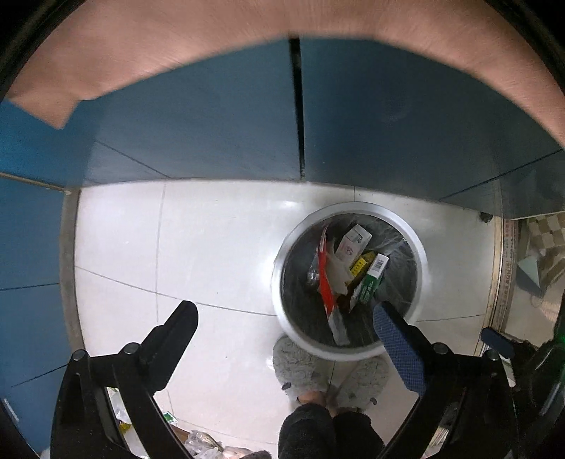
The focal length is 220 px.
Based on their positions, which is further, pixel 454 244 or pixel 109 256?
pixel 109 256

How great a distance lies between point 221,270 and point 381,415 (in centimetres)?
64.4

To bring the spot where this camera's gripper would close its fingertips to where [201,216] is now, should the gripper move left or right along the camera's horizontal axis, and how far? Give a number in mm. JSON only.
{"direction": "left", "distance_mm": 215}

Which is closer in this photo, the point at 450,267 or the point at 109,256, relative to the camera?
the point at 450,267

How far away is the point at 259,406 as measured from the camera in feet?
1.630

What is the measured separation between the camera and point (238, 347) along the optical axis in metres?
0.508

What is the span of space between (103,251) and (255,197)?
0.560 m

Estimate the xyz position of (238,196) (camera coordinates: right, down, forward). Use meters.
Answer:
(-0.115, -0.110, 0.525)

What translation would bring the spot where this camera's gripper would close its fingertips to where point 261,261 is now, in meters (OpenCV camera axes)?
(-0.057, 0.014, 0.385)

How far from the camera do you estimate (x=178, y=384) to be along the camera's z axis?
50.9 centimetres

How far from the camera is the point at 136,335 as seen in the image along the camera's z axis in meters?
0.535

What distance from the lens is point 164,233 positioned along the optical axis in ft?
1.749

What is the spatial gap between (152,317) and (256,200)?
0.465 meters

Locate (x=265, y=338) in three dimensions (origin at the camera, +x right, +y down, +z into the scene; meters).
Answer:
(-0.050, 0.243, 0.505)

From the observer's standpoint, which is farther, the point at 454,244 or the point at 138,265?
the point at 138,265

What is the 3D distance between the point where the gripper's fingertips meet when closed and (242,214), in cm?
41.8

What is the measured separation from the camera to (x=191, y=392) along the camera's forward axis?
1.661 ft

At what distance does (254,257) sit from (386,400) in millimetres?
561

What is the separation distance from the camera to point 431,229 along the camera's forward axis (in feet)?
1.548

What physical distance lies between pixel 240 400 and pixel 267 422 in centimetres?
11.6

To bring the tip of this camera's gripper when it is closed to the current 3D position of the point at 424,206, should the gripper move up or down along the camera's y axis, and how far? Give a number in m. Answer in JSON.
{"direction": "up", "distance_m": 0.123}

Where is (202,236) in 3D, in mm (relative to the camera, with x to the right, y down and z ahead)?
(-211, -11, 527)

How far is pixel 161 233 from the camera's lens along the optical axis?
534 mm

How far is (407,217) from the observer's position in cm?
47.9

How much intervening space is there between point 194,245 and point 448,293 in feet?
2.292
